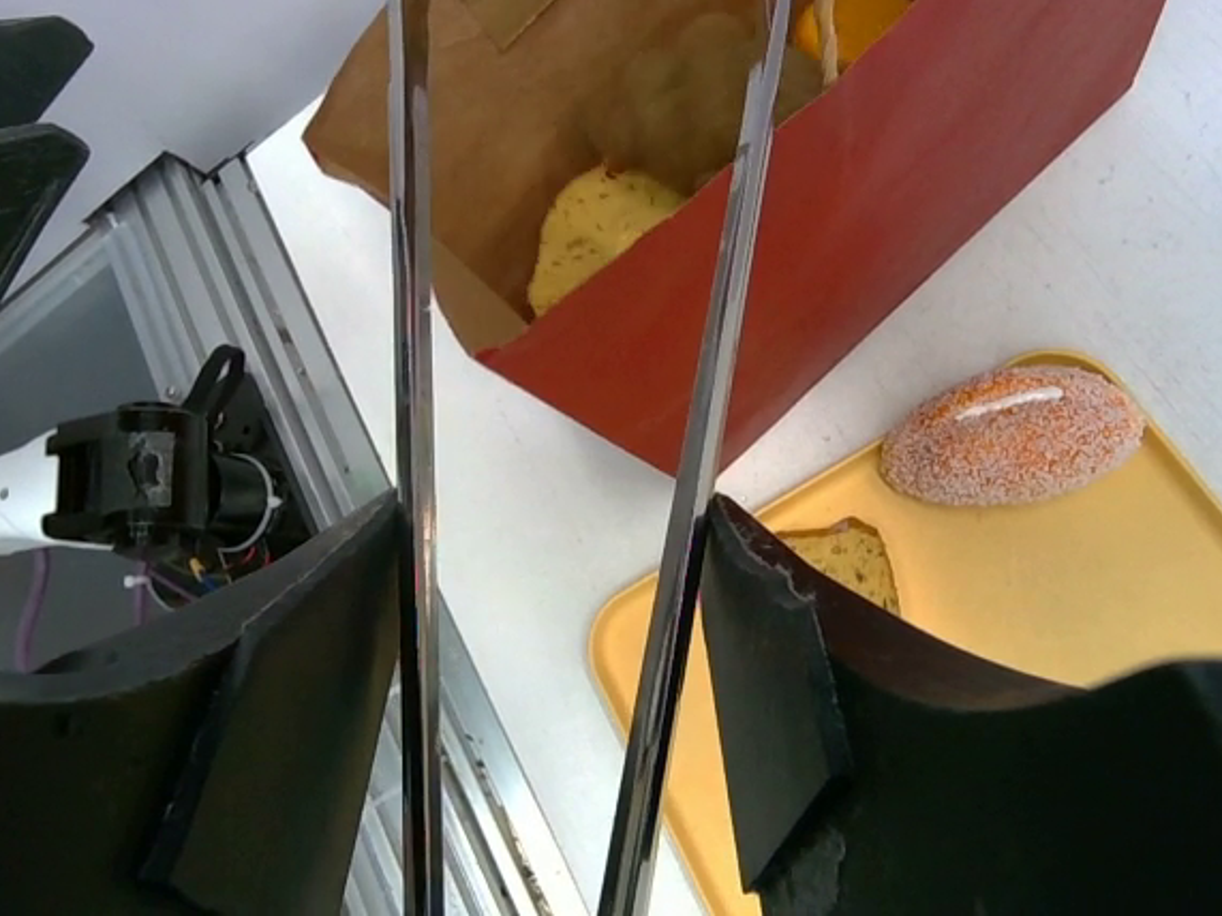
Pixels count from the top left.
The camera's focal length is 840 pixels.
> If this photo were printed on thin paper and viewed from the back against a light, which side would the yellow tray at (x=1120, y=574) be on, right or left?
left
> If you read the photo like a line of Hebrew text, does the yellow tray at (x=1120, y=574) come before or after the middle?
before
